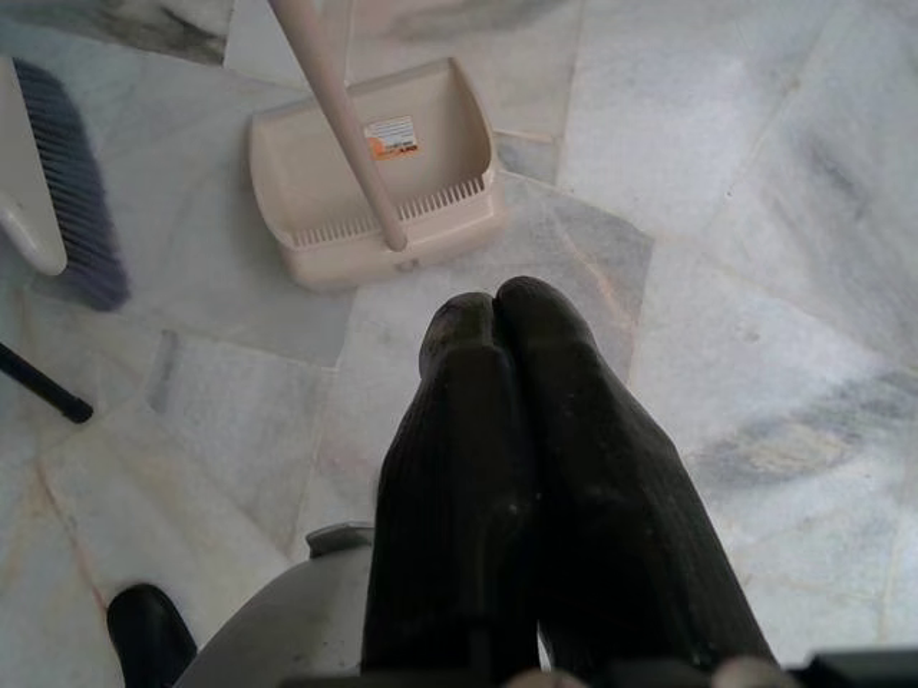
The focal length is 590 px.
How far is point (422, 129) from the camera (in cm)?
67.3
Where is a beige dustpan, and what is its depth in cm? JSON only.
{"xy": [406, 144], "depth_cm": 67.0}
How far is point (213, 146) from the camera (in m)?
0.688
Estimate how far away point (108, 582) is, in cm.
63.2
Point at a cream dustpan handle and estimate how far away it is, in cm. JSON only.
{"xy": [307, 53], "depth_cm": 27.9}
